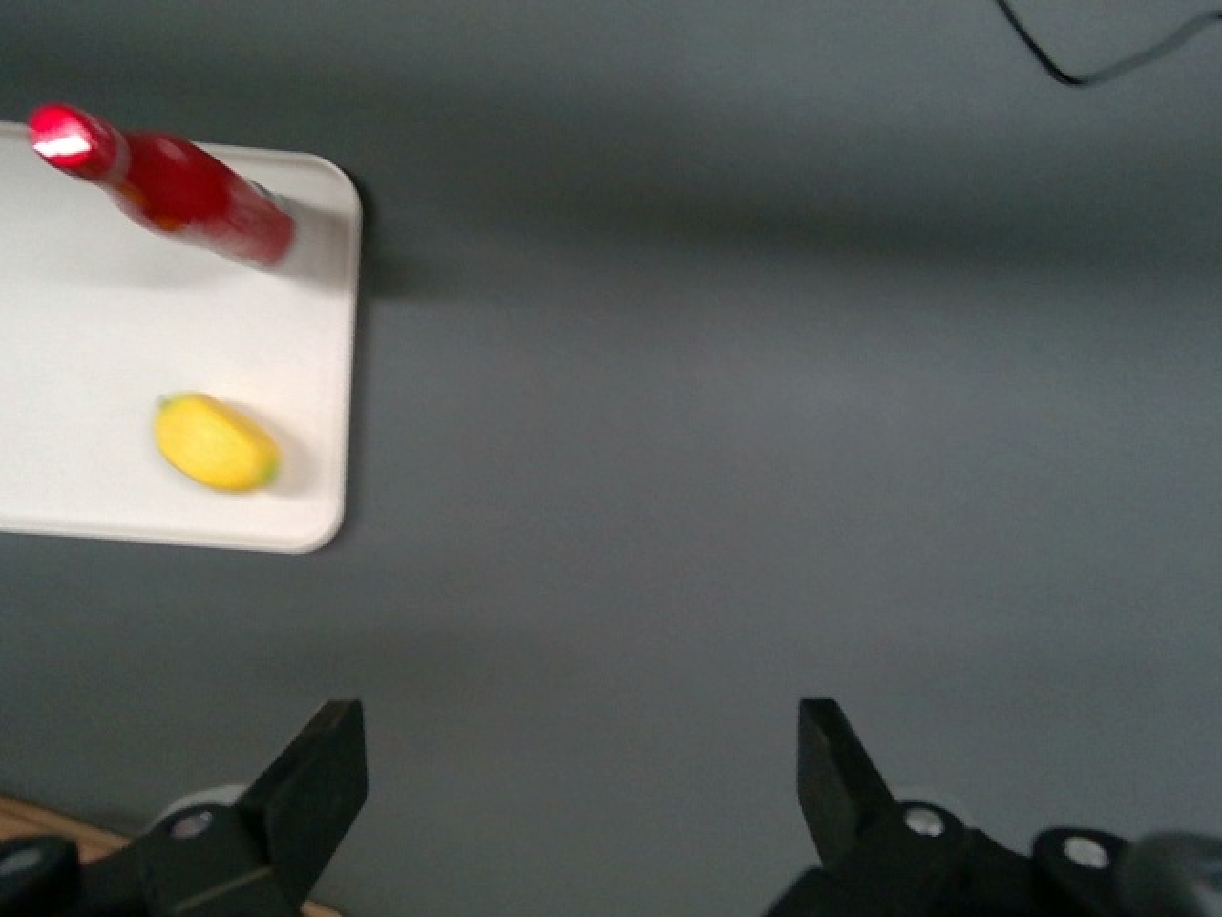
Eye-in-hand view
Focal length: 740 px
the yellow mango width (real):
51 millimeters
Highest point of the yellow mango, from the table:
41 millimeters
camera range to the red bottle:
356 millimeters
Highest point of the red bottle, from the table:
193 millimeters
